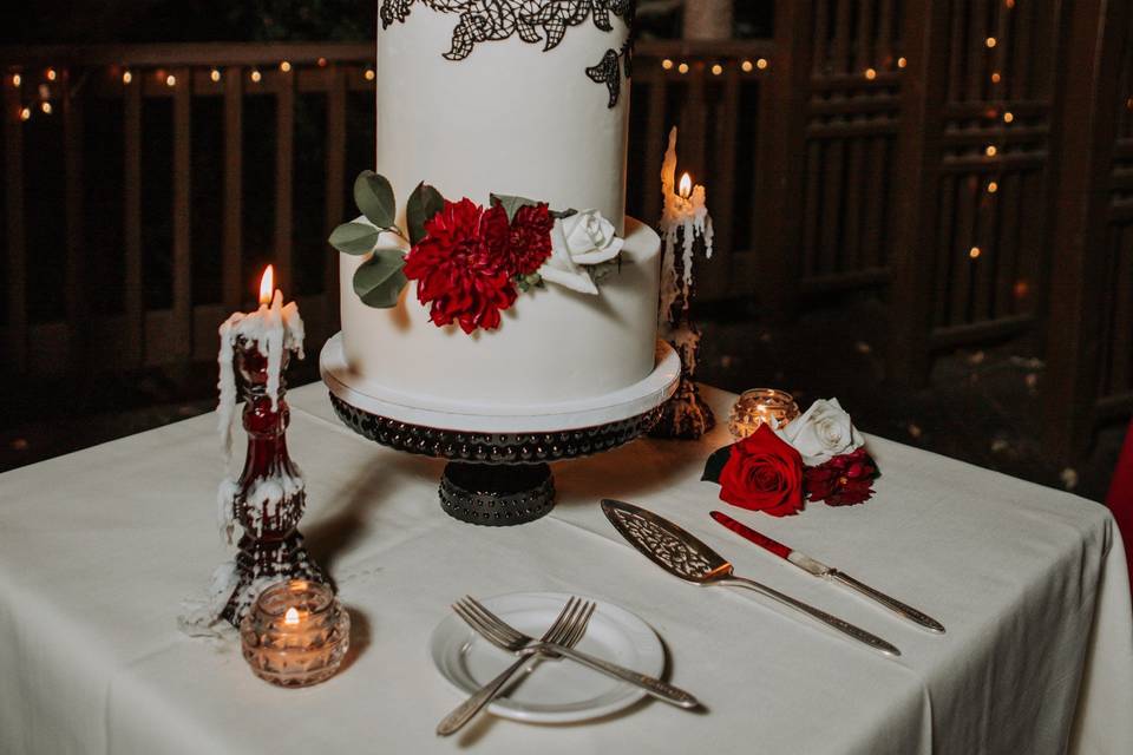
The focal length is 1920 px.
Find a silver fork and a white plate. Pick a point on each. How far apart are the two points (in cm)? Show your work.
Silver fork: pixel (587, 660), depth ≈ 134.0 cm
White plate: pixel (550, 677), depth ≈ 135.9 cm
Difference in the image plane ≈ 3.0 cm
Depth difference = 135.9 - 134.0 = 1.9 cm
Distance = √(difference in the image plane² + depth difference²) = √(3.0² + 1.9²) = 3.6 cm
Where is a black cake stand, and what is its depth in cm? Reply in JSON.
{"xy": [496, 440], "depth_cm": 149.9}
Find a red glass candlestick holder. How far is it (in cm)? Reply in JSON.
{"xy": [266, 488], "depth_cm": 141.0}
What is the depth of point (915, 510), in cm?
166.4
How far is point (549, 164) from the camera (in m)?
1.517
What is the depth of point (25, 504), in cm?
160.9
